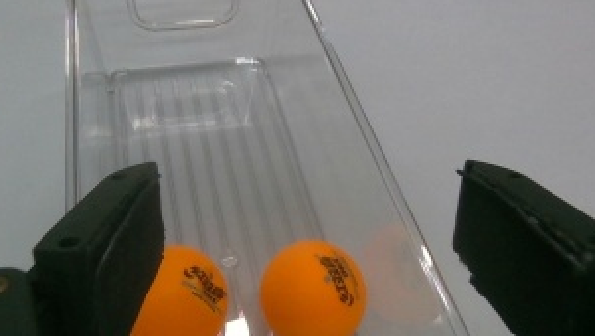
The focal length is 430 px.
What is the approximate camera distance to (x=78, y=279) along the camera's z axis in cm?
6.3

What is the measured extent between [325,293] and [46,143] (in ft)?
0.532

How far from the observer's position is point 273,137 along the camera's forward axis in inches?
9.25

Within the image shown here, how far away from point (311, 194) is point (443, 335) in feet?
0.283

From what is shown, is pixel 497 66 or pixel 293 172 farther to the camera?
pixel 497 66

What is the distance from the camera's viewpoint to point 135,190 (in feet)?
0.275

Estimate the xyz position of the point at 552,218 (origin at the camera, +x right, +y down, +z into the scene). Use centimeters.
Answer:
(4.2, 0.8, 7.4)

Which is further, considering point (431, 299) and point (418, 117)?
point (418, 117)

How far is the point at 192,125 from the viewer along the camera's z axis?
0.230m

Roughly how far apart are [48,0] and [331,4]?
190 mm

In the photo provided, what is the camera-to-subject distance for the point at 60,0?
0.874ft

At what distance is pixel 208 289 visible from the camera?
0.145m

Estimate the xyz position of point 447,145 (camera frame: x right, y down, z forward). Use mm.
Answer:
(85, -13, 252)

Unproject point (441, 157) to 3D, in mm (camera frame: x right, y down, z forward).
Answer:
(80, -6, 247)

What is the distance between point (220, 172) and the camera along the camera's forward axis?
0.218 m

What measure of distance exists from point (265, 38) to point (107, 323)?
235 millimetres

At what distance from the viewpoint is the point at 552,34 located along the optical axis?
0.326 metres

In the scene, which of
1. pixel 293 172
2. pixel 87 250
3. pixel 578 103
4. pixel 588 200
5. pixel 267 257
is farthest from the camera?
pixel 578 103

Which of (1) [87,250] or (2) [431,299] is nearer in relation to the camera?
(1) [87,250]

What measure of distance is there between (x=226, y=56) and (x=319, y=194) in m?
0.108

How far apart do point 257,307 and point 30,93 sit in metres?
0.170

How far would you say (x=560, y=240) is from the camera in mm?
70

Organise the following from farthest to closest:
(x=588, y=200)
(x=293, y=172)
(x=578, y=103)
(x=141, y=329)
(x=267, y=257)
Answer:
(x=578, y=103) → (x=588, y=200) → (x=293, y=172) → (x=267, y=257) → (x=141, y=329)
